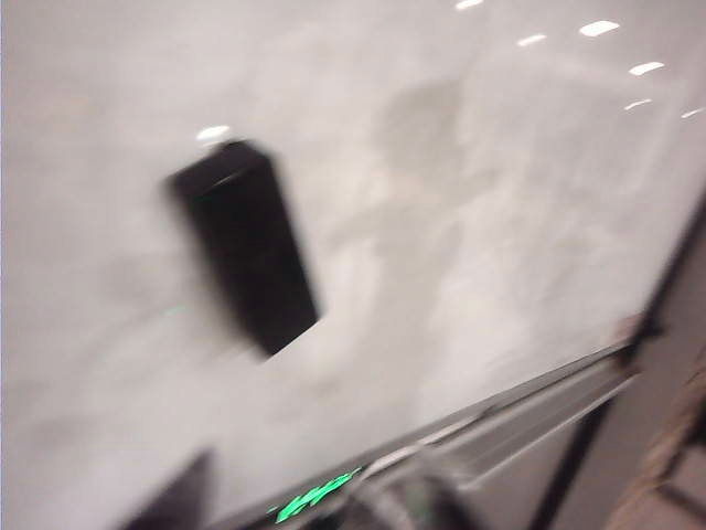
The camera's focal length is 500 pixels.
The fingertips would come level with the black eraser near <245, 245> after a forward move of 0.16 m.
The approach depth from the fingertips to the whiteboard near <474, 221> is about 0.34 m.
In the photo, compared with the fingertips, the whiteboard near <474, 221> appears higher.
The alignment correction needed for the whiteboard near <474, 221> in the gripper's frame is 0.11 m to the right and 0.10 m down.
